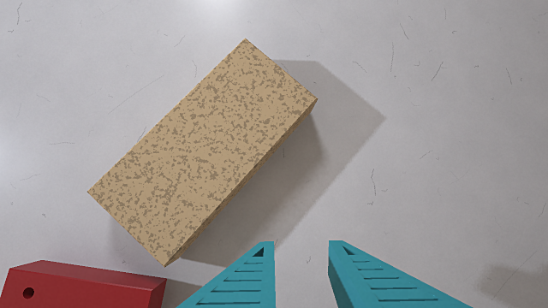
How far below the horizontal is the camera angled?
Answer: Roughly 79 degrees.
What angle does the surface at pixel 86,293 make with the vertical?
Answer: Roughly 90 degrees.
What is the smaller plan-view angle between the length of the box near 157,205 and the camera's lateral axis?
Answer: Roughly 49 degrees.
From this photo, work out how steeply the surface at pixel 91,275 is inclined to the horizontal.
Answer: Roughly 90 degrees.
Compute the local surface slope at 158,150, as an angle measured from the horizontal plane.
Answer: Roughly 0 degrees.
